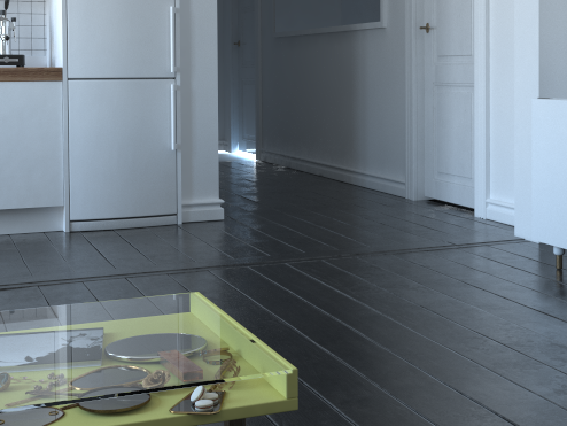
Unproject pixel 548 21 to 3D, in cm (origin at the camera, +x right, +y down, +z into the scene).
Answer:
(129, -93, 478)

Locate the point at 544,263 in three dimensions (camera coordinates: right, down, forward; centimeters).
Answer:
(115, 23, 443)

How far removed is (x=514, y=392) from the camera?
271 centimetres

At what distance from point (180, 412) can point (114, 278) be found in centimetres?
282

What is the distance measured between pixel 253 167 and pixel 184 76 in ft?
10.9

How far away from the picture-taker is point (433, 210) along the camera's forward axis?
241 inches

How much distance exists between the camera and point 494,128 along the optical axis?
5614 mm

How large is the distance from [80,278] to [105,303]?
15 cm

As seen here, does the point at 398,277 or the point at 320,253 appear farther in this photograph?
the point at 320,253

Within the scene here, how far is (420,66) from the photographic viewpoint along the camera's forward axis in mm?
6479

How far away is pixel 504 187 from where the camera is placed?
18.2 feet

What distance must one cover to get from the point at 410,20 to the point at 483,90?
1.04m

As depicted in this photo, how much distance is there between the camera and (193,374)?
7712 millimetres

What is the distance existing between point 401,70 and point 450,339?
371 cm

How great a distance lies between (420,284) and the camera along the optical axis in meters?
4.07

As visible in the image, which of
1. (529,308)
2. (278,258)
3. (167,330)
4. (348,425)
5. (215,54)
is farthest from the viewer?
(167,330)

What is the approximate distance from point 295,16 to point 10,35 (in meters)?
3.27

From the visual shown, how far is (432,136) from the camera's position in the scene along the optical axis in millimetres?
6446

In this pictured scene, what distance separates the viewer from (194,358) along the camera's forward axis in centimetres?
730

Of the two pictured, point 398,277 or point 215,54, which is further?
point 215,54

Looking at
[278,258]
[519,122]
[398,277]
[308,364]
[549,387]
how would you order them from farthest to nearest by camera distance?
[519,122] > [278,258] > [398,277] > [308,364] > [549,387]

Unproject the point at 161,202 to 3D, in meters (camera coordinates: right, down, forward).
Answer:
(-0.67, -0.06, 5.70)

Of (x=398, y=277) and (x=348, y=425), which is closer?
(x=348, y=425)
